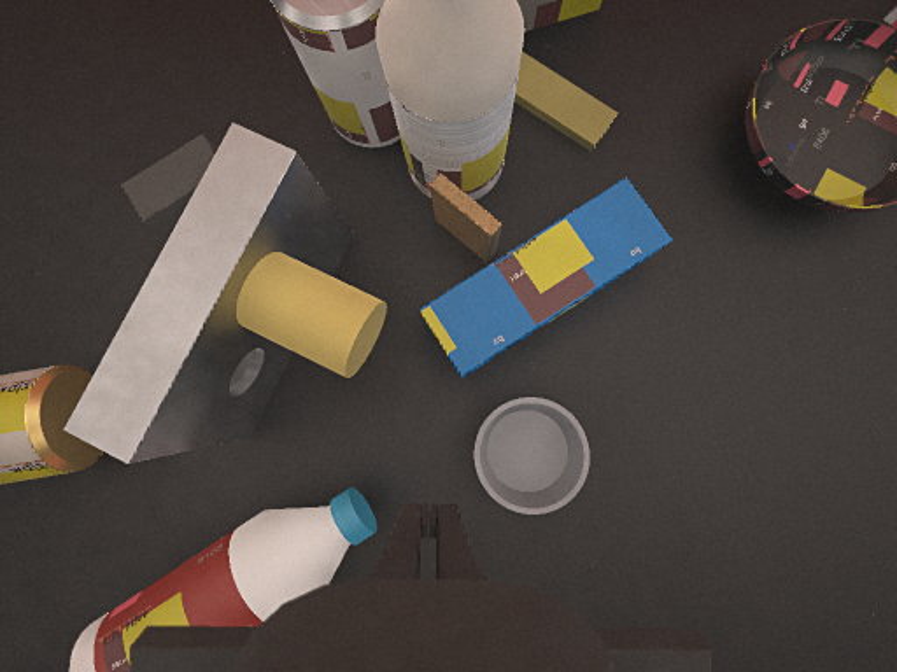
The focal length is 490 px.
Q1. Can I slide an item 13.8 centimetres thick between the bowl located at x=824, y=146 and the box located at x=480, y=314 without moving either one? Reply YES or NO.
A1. NO

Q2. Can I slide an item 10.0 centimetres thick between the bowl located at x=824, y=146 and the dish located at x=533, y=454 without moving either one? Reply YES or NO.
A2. YES

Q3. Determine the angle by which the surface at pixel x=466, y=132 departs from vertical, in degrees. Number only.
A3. 0

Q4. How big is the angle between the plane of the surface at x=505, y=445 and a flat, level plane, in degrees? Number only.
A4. 0

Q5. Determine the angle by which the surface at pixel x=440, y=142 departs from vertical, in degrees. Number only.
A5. 0

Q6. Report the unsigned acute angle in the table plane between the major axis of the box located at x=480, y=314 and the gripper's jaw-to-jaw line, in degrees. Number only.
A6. 34

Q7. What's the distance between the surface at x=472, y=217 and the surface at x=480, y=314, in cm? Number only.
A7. 5.6

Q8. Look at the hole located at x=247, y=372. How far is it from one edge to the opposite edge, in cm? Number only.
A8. 3.1

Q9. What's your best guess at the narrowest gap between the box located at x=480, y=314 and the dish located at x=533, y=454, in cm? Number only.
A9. 2.7

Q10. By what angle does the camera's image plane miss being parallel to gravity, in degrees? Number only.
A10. 83

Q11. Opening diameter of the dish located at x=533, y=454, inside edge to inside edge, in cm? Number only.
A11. 6.2

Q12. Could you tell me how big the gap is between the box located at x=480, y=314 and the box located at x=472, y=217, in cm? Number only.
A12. 1.0

